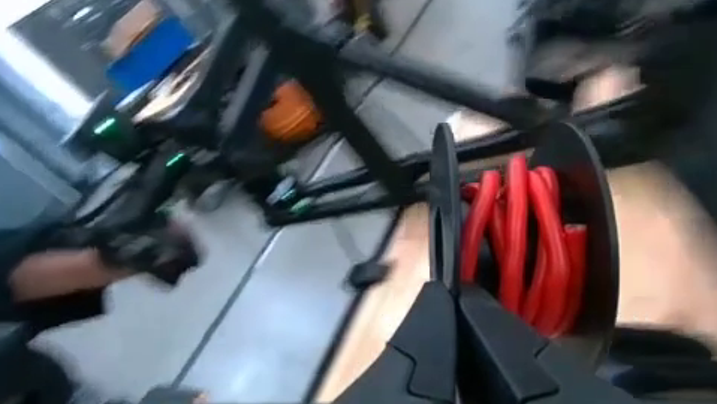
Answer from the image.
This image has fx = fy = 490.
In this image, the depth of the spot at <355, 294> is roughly 0.507m.
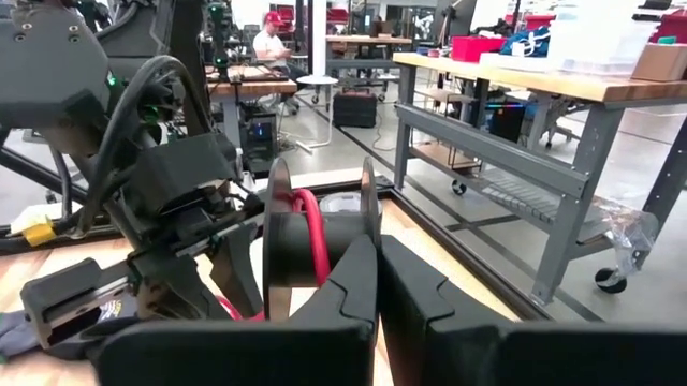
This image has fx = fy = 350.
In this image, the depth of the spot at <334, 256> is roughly 0.113m.
